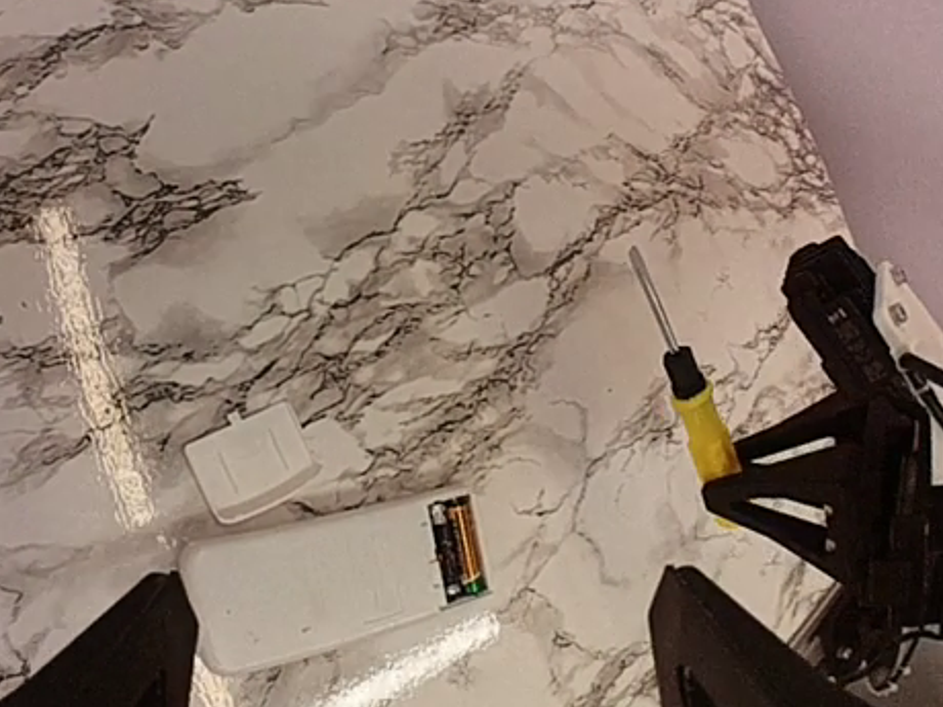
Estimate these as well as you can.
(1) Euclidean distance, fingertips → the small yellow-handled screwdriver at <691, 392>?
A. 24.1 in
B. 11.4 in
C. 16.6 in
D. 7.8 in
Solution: D.
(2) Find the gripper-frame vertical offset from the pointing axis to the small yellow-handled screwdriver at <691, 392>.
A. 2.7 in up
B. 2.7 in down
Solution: B.
